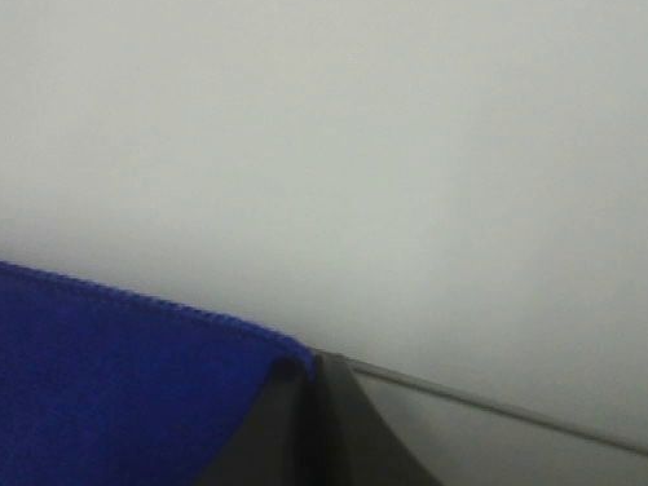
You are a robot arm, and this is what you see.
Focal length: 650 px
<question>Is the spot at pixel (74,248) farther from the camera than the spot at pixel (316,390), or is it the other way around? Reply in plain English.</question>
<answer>Probably the spot at pixel (74,248).</answer>
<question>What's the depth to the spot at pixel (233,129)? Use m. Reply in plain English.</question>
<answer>It's 0.190m away.</answer>
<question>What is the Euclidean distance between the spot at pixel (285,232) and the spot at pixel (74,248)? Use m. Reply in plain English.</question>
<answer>I get 0.058m.</answer>
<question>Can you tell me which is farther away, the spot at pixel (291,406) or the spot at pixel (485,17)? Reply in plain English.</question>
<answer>That's the spot at pixel (485,17).</answer>
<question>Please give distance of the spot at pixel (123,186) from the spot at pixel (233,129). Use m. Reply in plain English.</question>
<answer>About 0.036m.</answer>
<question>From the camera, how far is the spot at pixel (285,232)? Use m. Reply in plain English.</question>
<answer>I'd estimate 0.173m.</answer>
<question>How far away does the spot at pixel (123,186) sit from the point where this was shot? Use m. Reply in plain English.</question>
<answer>Roughly 0.183m from the viewpoint.</answer>
